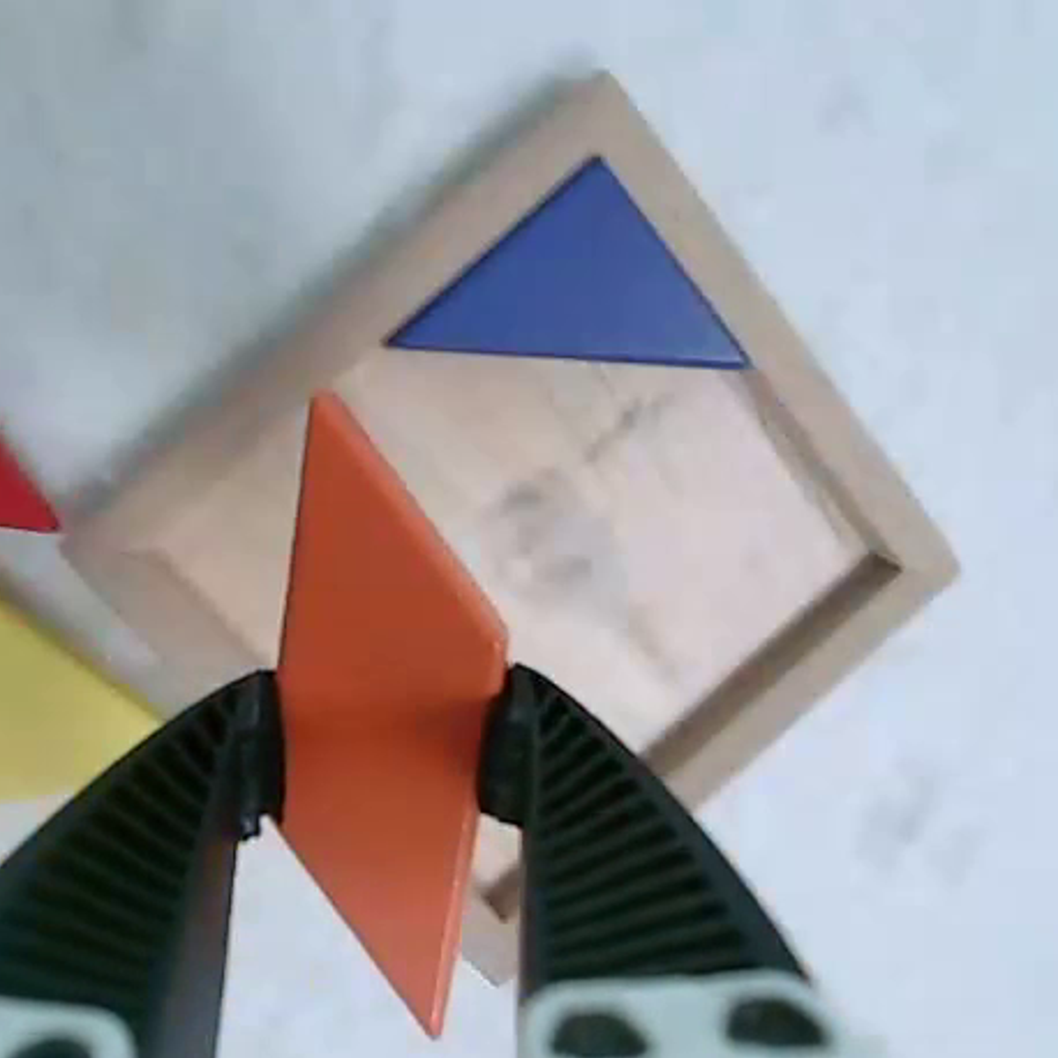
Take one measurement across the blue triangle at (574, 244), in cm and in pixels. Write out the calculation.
True size ~ 3.2 cm
Opposite edges: (567, 357), (579, 168)
Size in pixels = sqrt((579 - 567)**2 + (357 - 168)**2) = 189 px
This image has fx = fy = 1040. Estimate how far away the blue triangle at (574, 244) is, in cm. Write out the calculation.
Depth = focal length * true size / size in pixels = 1040 * 3.2 / 189 = 17.6 cm
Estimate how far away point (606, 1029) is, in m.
0.07
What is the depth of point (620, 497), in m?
0.20
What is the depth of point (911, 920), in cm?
24.3
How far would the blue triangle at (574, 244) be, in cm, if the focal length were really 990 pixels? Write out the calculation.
Depth = focal length * true size / size in pixels = 990 * 3.2 / 189 = 16.8 cm
